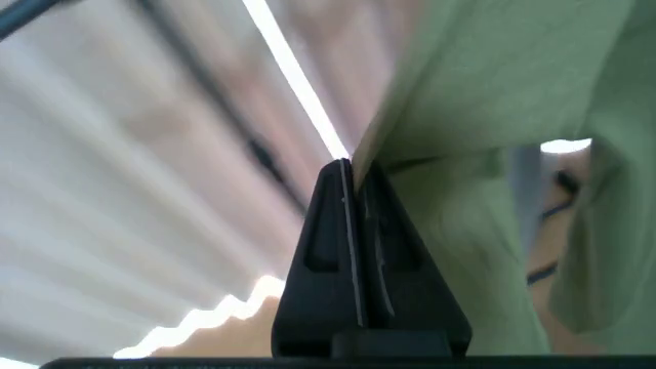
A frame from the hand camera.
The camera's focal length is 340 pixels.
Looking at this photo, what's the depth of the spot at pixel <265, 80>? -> 0.679 m
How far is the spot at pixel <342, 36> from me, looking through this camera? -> 0.670 m
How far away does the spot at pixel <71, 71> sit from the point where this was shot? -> 0.583 m
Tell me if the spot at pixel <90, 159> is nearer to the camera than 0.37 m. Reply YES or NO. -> NO
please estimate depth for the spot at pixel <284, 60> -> 0.670 m
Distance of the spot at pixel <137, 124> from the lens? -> 0.685 m
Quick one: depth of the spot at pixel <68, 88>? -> 0.602 m
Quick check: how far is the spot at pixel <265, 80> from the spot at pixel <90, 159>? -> 0.411 m
